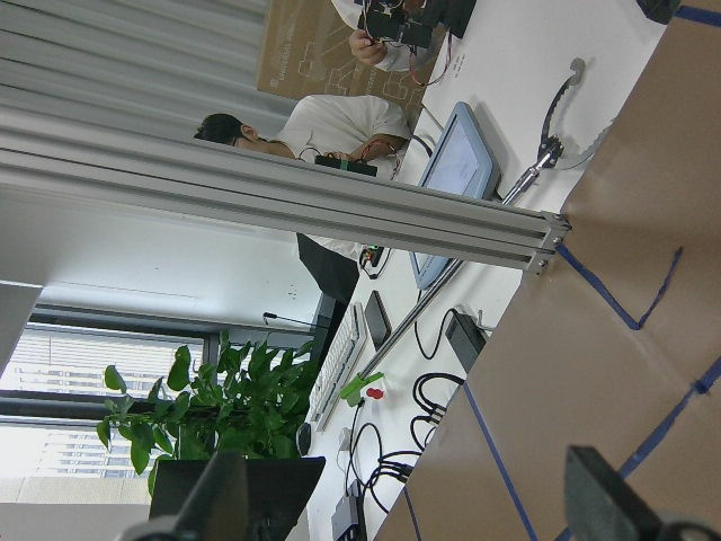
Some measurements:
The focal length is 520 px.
the spot at pixel column 362, row 441 distance from viewpoint (inches): 49
the spot at pixel column 661, row 258 distance from lens (inches): 18
the spot at pixel column 528, row 427 or the spot at pixel column 497, row 56 nearer camera: spot at pixel column 528, row 427
3D distance between the spot at pixel column 497, row 56 and the spot at pixel column 661, row 258 (inches): 23
the spot at pixel column 379, row 381–the spot at pixel column 362, row 441 distance (inches): 6
